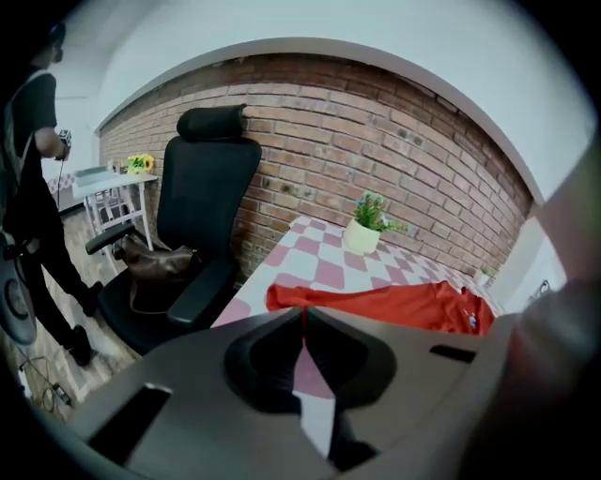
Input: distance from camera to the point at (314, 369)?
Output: Estimated at 0.128 m.
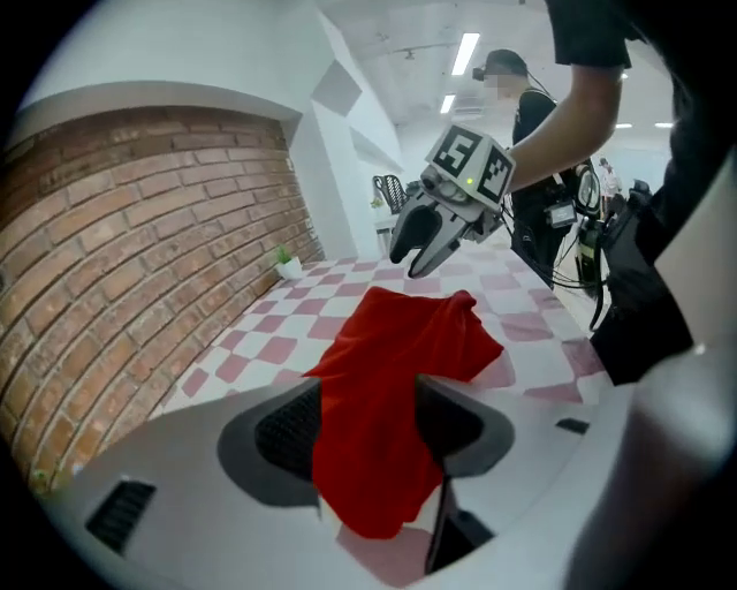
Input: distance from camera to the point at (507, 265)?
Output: Estimated at 0.374 m.
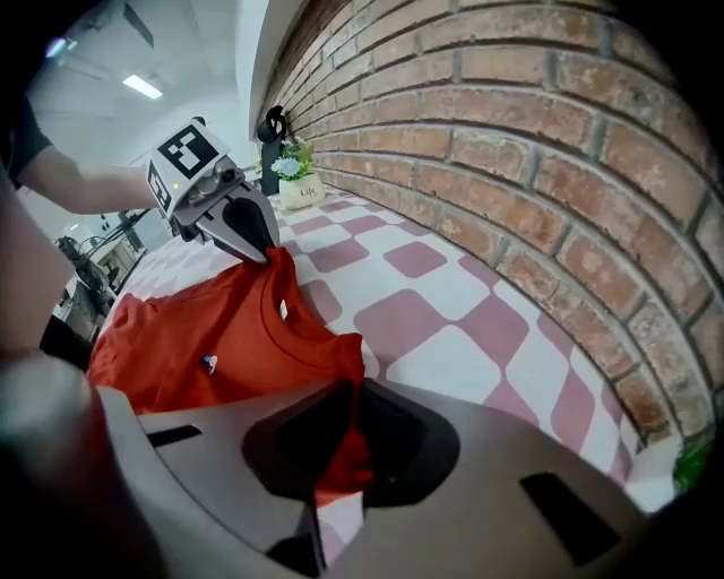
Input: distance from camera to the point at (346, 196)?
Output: Estimated at 0.457 m.
